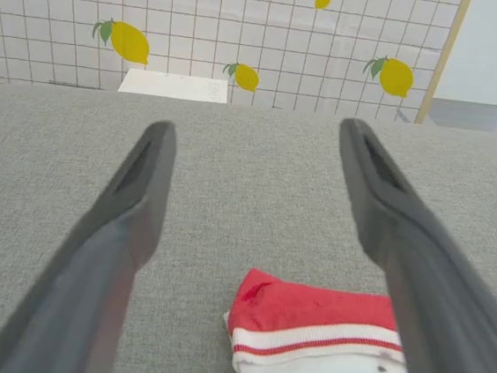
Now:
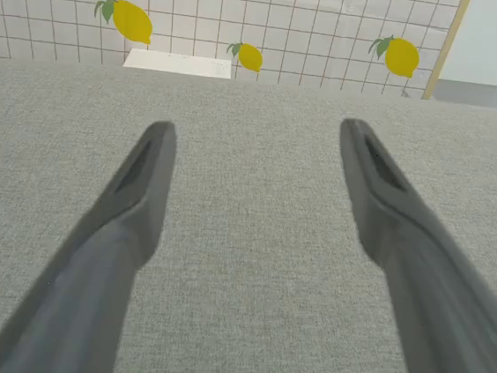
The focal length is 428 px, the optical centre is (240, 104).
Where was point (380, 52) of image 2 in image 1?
[374, 72]
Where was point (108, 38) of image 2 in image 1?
[106, 59]
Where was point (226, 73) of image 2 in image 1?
[222, 94]
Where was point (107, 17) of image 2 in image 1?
[104, 38]
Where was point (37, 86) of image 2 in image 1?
[34, 113]
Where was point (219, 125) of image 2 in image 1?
[212, 152]
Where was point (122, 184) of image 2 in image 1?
on the gripper
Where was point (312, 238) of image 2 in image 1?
[300, 267]
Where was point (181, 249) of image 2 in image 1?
[171, 279]
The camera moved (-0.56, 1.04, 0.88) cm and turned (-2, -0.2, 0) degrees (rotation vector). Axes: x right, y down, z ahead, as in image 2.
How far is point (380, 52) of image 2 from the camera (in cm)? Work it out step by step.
Same point in image 1: (374, 72)
Lens distortion: small
With the camera's turn undone = (374, 72) rotated by (2, 0.2, 0) degrees = (376, 57)
Parallax in y = 57 - 52 = 5 px, too small to triangulate
Depth by eye ≈ 94.3 cm
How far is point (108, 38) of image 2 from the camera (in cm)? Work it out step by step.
Same point in image 1: (106, 59)
Lens distortion: small
With the camera's turn undone = (106, 59) rotated by (2, 0.2, 0) degrees = (107, 44)
Parallax in y = 44 - 38 = 6 px, too small to triangulate
Depth by eye ≈ 92.1 cm
